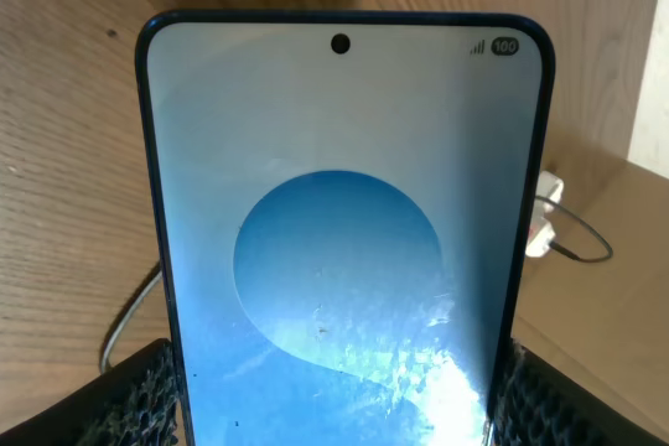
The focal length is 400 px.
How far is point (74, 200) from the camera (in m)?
0.165
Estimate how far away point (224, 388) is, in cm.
8.8
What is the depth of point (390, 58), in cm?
6.8
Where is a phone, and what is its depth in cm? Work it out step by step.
Pixel: (346, 124)
Edges: (158, 227), (527, 229)
Size in pixels = sqrt((527 - 158)^2 + (229 - 227)^2) = 369 px
Actual size: about 7.0 cm
Depth = focal length * actual size / size in pixels = 400 * 7.0 / 369 = 7.6 cm
